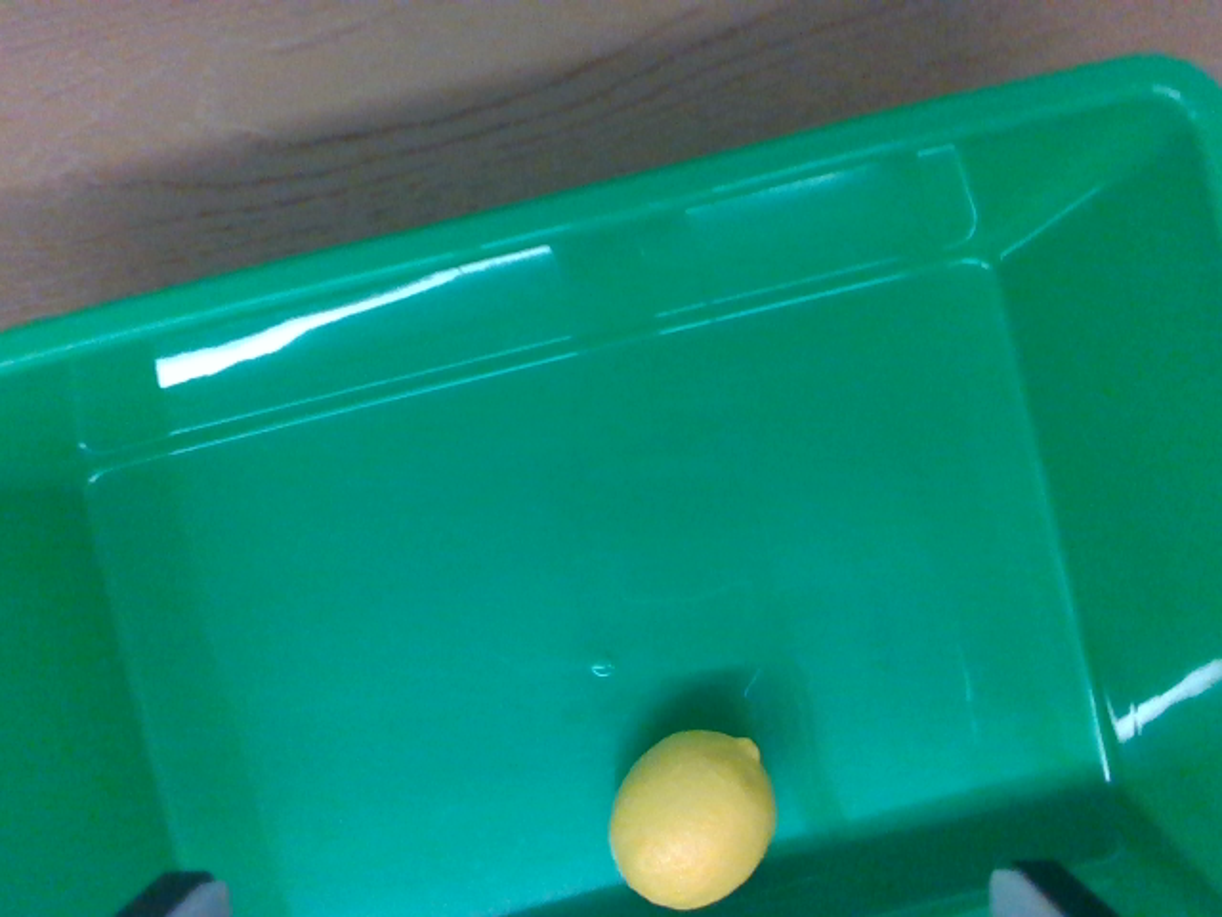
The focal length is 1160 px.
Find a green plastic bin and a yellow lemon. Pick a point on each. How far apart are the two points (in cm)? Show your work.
Green plastic bin: pixel (571, 289), depth ≈ 35.5 cm
Yellow lemon: pixel (694, 818), depth ≈ 38.4 cm
Difference in the image plane ≈ 17.4 cm
Depth difference = 38.4 - 35.5 = 2.9 cm
Distance = √(difference in the image plane² + depth difference²) = √(17.4² + 2.9²) = 17.6 cm
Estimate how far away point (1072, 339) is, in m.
0.38
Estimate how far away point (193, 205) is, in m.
0.43
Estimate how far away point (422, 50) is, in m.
0.43
